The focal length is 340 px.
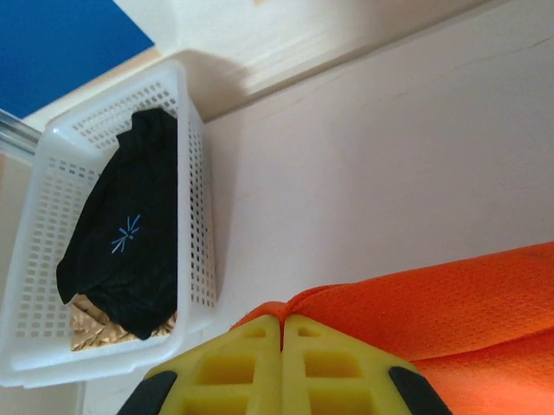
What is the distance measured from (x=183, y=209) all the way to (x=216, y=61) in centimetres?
22.2

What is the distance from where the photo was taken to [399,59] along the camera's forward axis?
15.96 inches

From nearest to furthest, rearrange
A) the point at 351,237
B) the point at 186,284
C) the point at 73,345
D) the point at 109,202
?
the point at 186,284, the point at 351,237, the point at 73,345, the point at 109,202

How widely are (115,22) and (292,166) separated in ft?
0.836

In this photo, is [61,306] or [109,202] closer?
[61,306]

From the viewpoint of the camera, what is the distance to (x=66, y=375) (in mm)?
316

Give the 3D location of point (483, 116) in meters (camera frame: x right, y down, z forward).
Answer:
(0.208, -0.092, 0.341)

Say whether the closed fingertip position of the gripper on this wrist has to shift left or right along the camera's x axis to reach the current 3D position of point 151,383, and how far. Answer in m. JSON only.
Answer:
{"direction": "left", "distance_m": 0.024}

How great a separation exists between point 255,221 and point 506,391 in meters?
0.328

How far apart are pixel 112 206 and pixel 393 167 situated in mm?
368

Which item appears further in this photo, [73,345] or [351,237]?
[73,345]

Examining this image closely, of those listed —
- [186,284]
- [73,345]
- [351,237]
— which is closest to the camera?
[186,284]

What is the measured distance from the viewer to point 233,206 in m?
0.434

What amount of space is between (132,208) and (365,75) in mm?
334

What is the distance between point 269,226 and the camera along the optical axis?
40.2 cm

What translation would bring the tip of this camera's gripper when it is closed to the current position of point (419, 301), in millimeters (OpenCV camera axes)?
(38, -9, 1)

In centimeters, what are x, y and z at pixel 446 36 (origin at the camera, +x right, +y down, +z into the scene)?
(19.5, -19.7, 38.9)

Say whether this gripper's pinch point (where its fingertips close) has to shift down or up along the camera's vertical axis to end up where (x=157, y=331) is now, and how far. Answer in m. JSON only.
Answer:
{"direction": "down", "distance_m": 0.102}

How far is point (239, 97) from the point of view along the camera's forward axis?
1.626 feet

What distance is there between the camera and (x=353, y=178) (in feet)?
1.239

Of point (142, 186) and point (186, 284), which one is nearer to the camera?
point (186, 284)

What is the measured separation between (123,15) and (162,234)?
0.243 meters

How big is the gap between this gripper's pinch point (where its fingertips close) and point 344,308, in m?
0.019

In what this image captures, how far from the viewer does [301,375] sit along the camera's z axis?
0.203ft

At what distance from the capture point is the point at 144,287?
0.356 metres

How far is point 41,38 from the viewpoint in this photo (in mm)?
380

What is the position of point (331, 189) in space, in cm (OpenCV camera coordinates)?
(6.0, -1.9, 38.4)
